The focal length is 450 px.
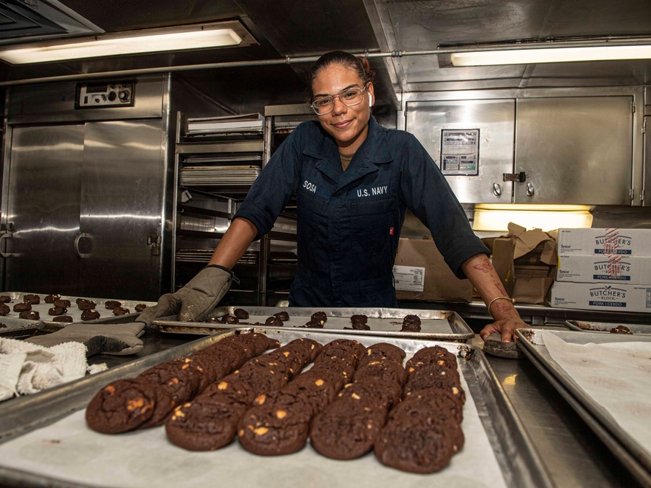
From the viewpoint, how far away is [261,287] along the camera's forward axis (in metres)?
3.83

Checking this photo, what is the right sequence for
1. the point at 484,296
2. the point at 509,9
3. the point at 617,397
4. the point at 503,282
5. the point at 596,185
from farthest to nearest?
the point at 596,185 > the point at 503,282 > the point at 509,9 > the point at 484,296 > the point at 617,397

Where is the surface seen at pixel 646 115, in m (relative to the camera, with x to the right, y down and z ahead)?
(2.90, -1.16, 4.10)

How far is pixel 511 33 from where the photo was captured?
332cm

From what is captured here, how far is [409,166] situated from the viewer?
2.21 m

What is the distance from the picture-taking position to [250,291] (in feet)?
12.6

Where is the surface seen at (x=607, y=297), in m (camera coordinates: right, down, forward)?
(1.97, 0.37, 3.18)

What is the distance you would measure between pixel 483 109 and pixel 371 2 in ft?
6.73

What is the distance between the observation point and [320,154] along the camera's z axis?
2.38 meters

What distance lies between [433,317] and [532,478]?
148 cm

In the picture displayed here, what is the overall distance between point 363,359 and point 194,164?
324 cm

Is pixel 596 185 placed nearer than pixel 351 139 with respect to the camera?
No

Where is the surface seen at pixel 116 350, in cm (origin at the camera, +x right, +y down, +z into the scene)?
(-60, 31, 130)

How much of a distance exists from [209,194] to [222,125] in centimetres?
90

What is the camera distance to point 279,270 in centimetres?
455

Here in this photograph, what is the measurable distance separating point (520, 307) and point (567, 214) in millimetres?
1637

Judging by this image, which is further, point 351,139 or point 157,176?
point 157,176

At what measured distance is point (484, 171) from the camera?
431cm

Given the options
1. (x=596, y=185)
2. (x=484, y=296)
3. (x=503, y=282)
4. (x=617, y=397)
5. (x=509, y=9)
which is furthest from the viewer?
(x=596, y=185)

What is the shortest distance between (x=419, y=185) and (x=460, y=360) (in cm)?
103

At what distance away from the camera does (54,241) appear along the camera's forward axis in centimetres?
456

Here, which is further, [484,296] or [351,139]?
[351,139]

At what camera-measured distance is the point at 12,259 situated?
15.4 feet
